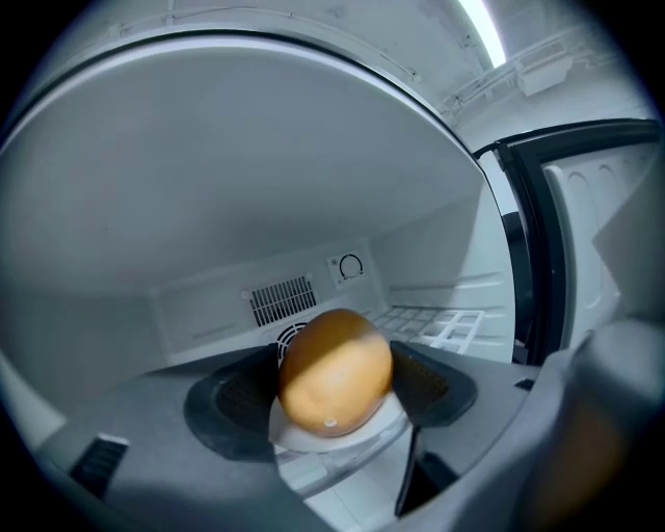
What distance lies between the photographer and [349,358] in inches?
2.64

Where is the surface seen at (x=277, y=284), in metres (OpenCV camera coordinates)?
(-0.078, 0.025, 0.210)

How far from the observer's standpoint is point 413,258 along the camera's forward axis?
220mm

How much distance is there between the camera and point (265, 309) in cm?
19.8

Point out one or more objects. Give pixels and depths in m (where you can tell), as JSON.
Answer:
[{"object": "thermostat dial", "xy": [350, 267], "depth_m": 0.269}, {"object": "small white plate", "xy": [313, 437]}, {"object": "wire shelf", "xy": [431, 323]}, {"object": "round golden bun", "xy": [335, 371]}]

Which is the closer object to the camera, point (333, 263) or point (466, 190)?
point (466, 190)

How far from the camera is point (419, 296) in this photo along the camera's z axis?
0.228 meters

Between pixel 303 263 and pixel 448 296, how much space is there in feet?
0.700

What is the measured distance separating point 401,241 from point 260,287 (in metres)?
0.215

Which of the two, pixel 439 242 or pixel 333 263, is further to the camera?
pixel 333 263

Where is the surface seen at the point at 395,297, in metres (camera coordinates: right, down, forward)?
(0.111, 0.058, 0.270)

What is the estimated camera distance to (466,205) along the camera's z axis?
0.140m

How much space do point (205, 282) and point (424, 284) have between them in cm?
30.0

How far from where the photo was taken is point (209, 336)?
0.157 m

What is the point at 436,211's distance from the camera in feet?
0.557

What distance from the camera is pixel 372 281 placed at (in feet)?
0.940

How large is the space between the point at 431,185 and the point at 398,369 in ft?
0.454

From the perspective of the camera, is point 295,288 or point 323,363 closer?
point 323,363
